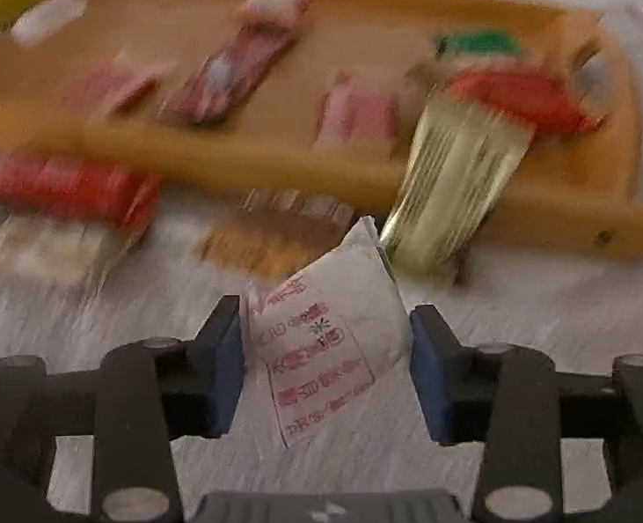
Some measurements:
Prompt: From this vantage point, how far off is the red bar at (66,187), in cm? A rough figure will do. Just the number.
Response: 25

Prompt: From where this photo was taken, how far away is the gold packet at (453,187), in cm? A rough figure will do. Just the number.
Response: 23

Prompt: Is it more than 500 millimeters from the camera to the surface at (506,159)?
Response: No

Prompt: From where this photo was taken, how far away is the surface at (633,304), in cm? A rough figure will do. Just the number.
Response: 23

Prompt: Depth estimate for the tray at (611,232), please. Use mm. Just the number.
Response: 238

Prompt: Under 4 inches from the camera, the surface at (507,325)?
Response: No

